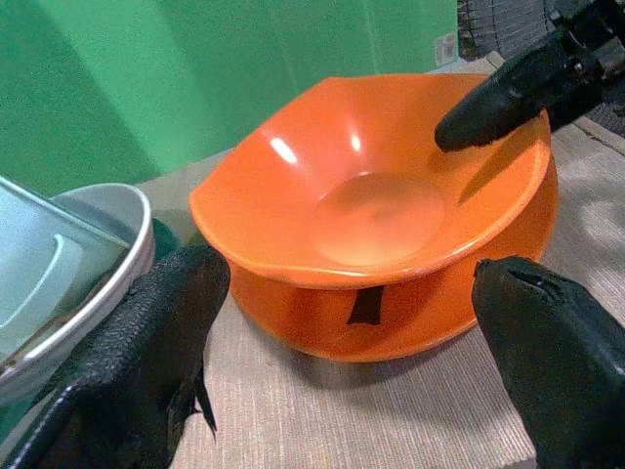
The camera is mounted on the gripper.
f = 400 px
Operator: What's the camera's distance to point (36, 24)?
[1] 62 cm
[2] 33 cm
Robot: [2] 33 cm
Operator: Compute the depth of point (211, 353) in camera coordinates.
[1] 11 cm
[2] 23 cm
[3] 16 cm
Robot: [2] 23 cm
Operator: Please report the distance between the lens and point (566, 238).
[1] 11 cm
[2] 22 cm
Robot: [2] 22 cm
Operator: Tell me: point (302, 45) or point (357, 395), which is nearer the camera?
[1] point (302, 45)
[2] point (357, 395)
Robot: [2] point (357, 395)
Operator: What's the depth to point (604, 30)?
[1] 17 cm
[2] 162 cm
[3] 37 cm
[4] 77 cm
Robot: [1] 17 cm
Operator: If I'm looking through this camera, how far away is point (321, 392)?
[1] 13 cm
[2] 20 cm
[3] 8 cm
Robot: [2] 20 cm
